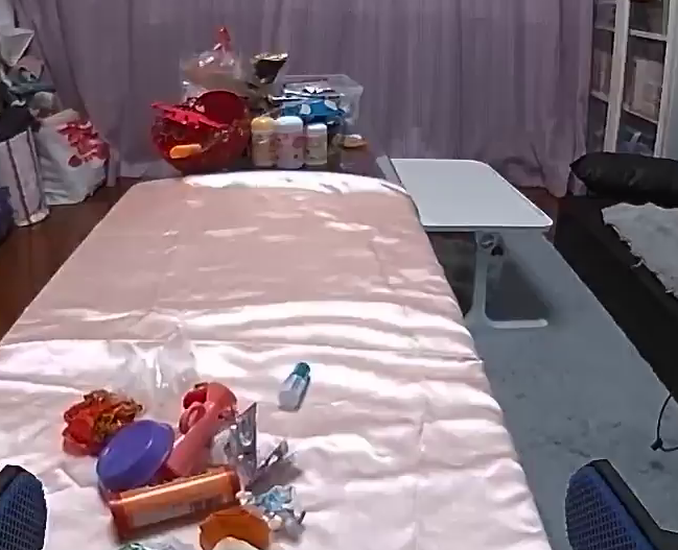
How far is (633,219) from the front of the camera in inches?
63.02

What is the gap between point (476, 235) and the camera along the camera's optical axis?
1.41 m

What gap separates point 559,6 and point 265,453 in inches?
96.76

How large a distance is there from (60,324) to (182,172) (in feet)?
1.98

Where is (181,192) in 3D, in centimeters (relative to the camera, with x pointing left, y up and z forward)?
(29.2, 15.5, 116.5)

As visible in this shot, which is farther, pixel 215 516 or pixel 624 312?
pixel 624 312

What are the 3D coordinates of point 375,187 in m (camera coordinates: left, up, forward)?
(-0.068, 0.161, 1.174)

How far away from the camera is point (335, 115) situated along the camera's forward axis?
4.597ft

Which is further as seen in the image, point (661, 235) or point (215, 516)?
point (661, 235)

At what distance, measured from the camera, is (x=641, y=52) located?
6.635 feet

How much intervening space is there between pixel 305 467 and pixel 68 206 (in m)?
2.24

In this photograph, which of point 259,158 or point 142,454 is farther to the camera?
point 259,158

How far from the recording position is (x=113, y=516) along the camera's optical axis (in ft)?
1.34

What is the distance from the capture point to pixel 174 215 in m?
1.05

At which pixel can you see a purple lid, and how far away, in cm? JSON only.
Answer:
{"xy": [136, 456], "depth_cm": 44.8}

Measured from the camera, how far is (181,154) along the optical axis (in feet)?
3.91

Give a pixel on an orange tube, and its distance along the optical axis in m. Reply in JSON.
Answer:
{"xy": [172, 503], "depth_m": 0.429}

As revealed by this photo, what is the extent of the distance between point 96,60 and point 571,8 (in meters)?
1.99

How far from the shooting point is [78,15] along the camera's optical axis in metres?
2.39
